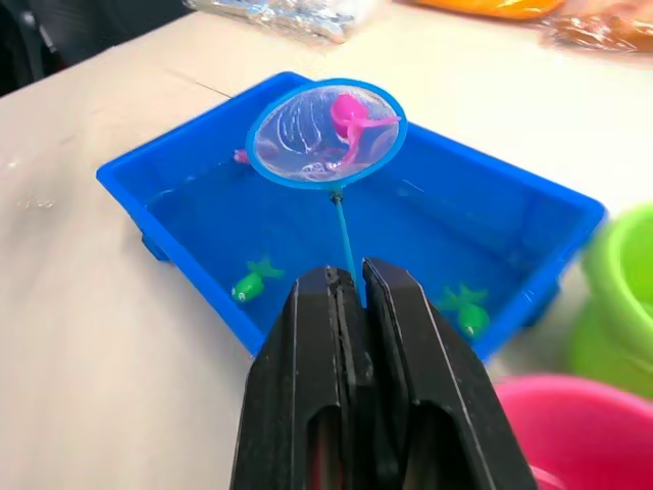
Query: The spot at pixel column 130, row 260: more than 400 millimetres from the lens or not? Reply YES or NO.
Result: NO
Query: The spot at pixel column 101, row 134 — depth? No need to be exact. Say it as you would aloud.
Result: four hundred sixty-six millimetres
Query: Let me check the distance from the spot at pixel column 183, row 352 to the spot at pixel column 330, row 151. No need to be exact. Say it as you would aloud.
Result: one hundred sixty-one millimetres
